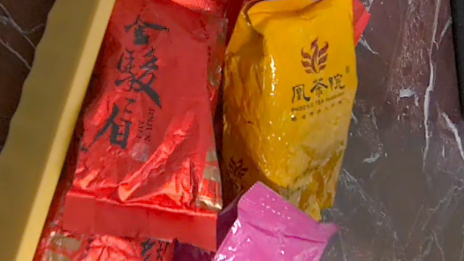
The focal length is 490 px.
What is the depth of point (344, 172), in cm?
41.7
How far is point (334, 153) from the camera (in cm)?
21.5
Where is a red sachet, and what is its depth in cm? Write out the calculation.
Position in the image: (148, 182)
Edge pixels: (88, 94), (212, 109)
Size in the image = √((212 − 88)² + (109 − 94)²) = 125 px
True size ≈ 4.3 cm
Depth = focal length × true size / size in the image = 490 × 4.3 / 125 = 16.9 cm
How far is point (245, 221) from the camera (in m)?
0.182
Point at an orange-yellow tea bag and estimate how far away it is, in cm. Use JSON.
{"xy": [292, 56], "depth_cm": 18.3}
